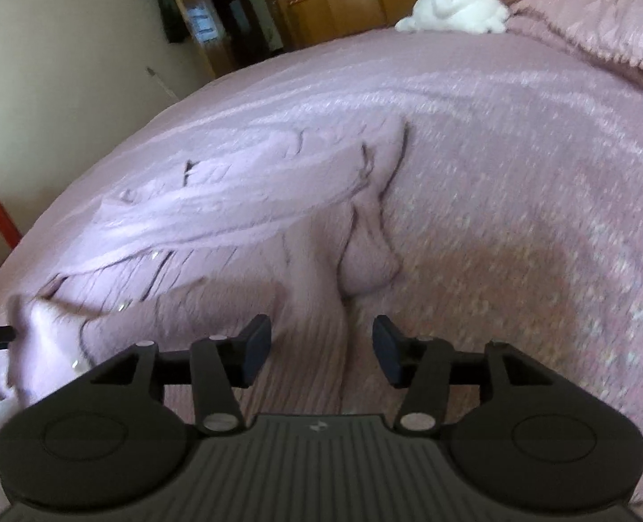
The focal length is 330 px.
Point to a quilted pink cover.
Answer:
(611,23)

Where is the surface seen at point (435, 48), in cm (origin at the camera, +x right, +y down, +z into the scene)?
(26.1, -47.9, 61.2)

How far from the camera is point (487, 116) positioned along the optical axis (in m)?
0.305

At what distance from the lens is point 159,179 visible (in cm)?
47.3

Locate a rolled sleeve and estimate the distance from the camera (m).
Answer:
(368, 259), 0.209 m

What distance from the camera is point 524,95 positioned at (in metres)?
0.320

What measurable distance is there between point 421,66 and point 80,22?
2.522 meters

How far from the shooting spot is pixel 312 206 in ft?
0.879

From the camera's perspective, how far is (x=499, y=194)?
0.218 meters

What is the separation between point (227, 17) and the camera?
2924 millimetres

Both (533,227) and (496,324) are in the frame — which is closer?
(496,324)

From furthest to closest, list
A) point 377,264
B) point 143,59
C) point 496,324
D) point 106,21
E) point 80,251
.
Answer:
1. point 143,59
2. point 106,21
3. point 80,251
4. point 377,264
5. point 496,324

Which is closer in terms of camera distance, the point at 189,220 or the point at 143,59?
the point at 189,220

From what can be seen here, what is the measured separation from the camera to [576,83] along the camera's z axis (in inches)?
12.42

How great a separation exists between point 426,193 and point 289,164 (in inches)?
6.52

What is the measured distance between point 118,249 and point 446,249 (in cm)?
32.8

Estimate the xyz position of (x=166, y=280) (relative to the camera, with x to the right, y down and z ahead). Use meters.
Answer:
(-0.133, 0.018, 0.265)

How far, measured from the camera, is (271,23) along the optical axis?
117.13 inches

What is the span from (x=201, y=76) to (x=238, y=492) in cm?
339.9
